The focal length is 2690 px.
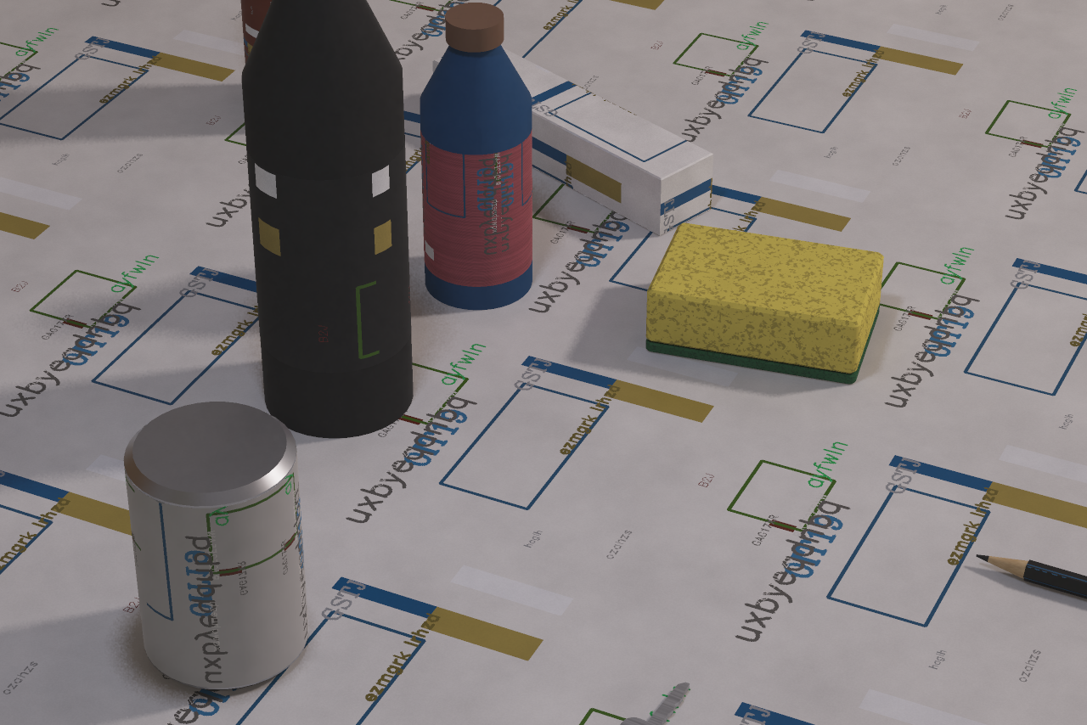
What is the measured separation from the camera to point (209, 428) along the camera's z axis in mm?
1164

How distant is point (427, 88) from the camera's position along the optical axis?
1.392 m

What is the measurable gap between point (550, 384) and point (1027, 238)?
0.302 m

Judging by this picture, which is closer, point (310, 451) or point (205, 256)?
point (310, 451)

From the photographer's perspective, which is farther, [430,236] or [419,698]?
[430,236]

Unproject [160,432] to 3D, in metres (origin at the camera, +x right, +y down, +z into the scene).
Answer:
(-0.166, 0.030, 1.162)

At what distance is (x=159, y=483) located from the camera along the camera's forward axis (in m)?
1.132

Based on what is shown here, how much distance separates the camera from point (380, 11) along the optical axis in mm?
1724

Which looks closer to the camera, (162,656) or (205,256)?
(162,656)

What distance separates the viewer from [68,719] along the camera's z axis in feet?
3.851

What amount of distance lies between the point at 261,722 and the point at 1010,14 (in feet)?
2.590

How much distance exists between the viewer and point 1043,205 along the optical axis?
1527mm

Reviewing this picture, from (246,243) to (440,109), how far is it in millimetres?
172

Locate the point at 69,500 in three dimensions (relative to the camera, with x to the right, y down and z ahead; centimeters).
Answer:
(-23.0, 6.7, 130.2)

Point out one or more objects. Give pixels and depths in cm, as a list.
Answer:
- bottle (476, 167): 138.9 cm
- can (217, 544): 113.8 cm

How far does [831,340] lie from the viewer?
53.91 inches

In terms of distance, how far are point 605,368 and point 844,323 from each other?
12.6cm

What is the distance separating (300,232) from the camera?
4.188 feet
